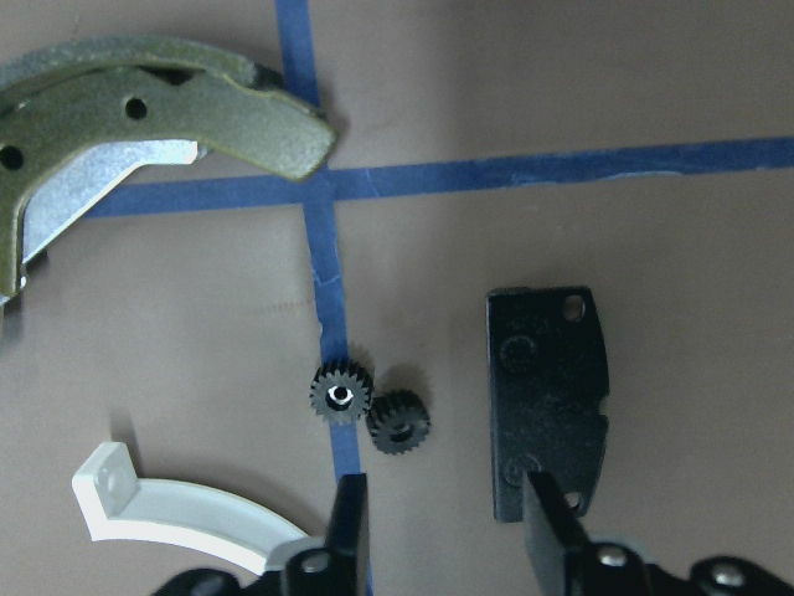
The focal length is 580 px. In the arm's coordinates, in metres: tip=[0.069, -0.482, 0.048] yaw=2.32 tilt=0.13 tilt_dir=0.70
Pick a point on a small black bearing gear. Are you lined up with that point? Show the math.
Small black bearing gear: at (398, 419)
Spot straight below the gripper: (435, 422)
Offset right in the picture ≈ -0.014 m
Offset up in the picture ≈ 0.006 m
Picture right, in the arm's axes = (cos(yaw), sin(yaw)) = (cos(2.32), sin(2.32)) = (-0.681, 0.732)
Picture up, in the arm's axes = (-sin(yaw), cos(yaw)) = (-0.732, -0.681)
Move = offset right · picture right + offset up · picture up = -0.014 · (-0.681, 0.732) + 0.006 · (-0.732, -0.681) = (0.005, -0.014) m
New position = tip + move = (0.069, -0.482) + (0.005, -0.014) = (0.074, -0.496) m
Distance to move = √(0.005² + (-0.014)²) = 0.015 m
Lined up (within 0.02 m)? 0.015 < 0.02, so yes
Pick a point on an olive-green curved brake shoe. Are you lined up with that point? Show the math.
Olive-green curved brake shoe: at (94, 111)
Spot straight below the gripper: (435, 422)
Offset right in the picture ≈ -0.099 m
Offset up in the picture ≈ 0.110 m
Picture right, in the arm's axes = (cos(yaw), sin(yaw)) = (cos(2.32), sin(2.32)) = (-0.681, 0.732)
Picture up, in the arm's axes = (-sin(yaw), cos(yaw)) = (-0.732, -0.681)
Move = offset right · picture right + offset up · picture up = -0.099 · (-0.681, 0.732) + 0.110 · (-0.732, -0.681) = (-0.013, -0.147) m
New position = tip + move = (0.069, -0.482) + (-0.013, -0.147) = (0.056, -0.629) m
Distance to move = √((-0.013)² + (-0.147)²) = 0.148 m
Lined up (within 0.02 m)? 0.148 ≥ 0.02, so no
